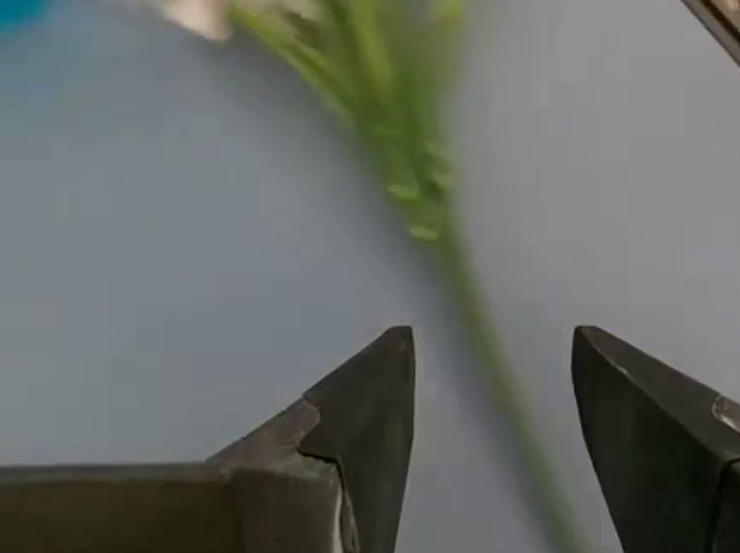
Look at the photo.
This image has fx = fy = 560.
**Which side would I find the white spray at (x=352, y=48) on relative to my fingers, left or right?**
Left, that's it.

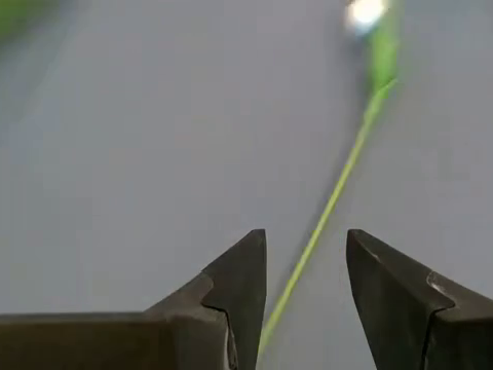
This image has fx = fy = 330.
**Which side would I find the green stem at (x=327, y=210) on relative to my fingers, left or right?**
Right, that's it.

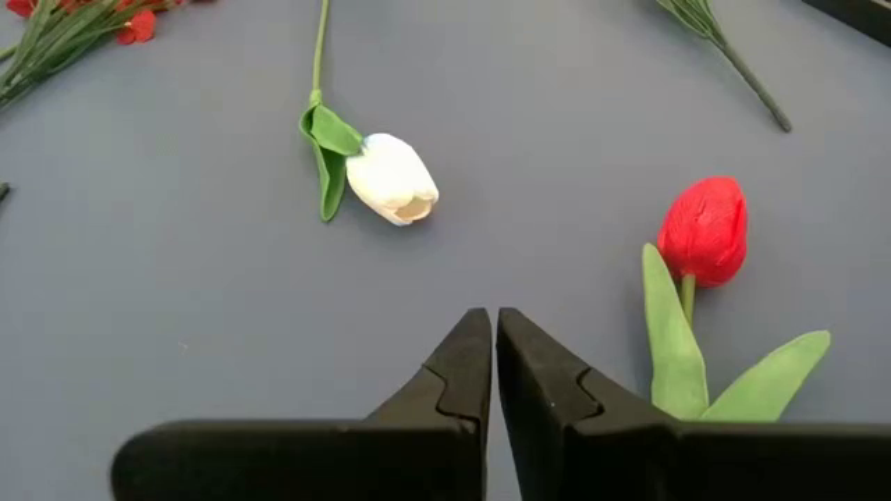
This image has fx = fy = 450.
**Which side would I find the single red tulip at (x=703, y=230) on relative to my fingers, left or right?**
Right, that's it.

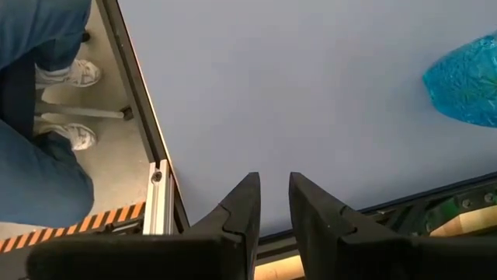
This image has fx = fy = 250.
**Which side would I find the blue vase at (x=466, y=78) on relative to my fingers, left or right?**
Right, that's it.

